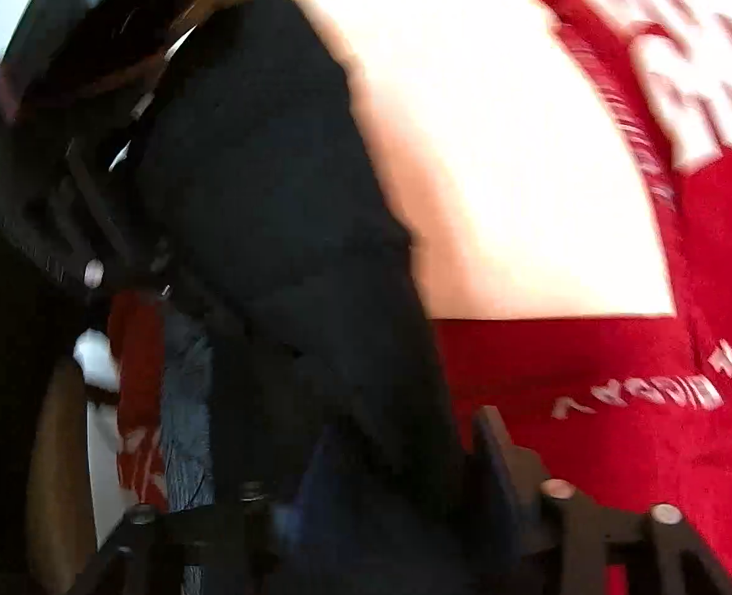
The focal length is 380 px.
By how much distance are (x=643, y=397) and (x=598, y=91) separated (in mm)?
307

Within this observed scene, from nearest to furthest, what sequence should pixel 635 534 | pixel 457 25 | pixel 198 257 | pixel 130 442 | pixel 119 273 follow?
pixel 635 534 < pixel 119 273 < pixel 198 257 < pixel 130 442 < pixel 457 25

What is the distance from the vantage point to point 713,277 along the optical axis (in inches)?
9.47

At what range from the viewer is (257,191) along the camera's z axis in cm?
12.9

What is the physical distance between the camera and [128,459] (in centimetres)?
21.7

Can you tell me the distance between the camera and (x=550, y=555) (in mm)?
60

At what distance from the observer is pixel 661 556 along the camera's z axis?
4.5 cm

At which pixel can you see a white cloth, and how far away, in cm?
(505, 179), 25.7 cm

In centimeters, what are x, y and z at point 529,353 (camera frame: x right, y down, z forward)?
(10.2, 3.4, 22.2)

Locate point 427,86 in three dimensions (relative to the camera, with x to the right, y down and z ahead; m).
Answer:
(0.048, -0.179, 0.285)

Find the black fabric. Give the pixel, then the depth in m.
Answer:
(289, 247), 0.134 m

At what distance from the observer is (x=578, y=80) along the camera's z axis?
29.8 centimetres

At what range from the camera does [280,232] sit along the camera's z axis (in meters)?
0.132

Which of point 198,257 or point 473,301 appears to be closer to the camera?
point 198,257

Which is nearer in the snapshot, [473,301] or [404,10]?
[473,301]

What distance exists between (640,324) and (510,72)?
0.831 feet

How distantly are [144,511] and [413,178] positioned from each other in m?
0.242

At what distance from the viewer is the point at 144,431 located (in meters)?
0.218

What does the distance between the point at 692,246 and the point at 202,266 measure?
0.384 m
